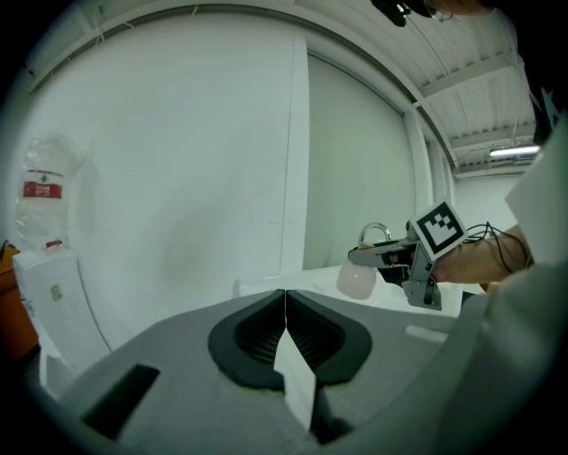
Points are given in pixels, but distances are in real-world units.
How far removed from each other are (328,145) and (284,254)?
70.3 cm

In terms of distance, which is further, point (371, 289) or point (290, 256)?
point (290, 256)

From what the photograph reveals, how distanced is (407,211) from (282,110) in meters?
1.459

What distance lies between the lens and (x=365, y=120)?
0.857 metres

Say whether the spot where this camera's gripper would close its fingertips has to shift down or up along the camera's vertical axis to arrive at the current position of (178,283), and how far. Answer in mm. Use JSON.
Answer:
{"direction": "down", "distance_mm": 153}

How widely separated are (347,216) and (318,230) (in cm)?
23.5

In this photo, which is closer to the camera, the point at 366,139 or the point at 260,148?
the point at 260,148

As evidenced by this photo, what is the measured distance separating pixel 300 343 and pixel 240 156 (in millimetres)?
515

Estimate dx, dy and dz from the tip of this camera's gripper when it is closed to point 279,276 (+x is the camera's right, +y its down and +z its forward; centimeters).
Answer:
(-2.9, 14.3, 38.1)

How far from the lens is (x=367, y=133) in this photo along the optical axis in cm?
86.1

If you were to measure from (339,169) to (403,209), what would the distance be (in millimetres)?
887

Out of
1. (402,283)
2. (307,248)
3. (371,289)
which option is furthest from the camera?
(307,248)

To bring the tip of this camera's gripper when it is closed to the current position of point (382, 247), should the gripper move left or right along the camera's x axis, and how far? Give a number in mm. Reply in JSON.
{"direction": "right", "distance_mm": 147}

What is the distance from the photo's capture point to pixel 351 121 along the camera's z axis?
2.620 feet

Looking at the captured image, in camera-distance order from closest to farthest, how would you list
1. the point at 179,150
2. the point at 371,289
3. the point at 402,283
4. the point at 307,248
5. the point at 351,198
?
the point at 402,283, the point at 371,289, the point at 179,150, the point at 307,248, the point at 351,198

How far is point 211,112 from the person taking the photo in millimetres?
387

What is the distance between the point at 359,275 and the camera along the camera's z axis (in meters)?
0.226

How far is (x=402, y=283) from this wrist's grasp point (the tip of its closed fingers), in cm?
21.1

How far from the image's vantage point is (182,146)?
0.367 meters

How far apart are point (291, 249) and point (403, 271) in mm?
376

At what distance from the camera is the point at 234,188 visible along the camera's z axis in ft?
1.429

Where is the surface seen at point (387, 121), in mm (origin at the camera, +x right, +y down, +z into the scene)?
(1083, -1099, 990)

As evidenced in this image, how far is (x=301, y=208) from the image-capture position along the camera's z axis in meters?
0.514

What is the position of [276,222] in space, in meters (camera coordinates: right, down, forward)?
(-0.030, -0.010, 0.486)

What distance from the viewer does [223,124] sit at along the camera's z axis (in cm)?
40.7

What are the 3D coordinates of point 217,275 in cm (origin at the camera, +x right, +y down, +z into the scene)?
(-23.6, 17.9, 42.9)
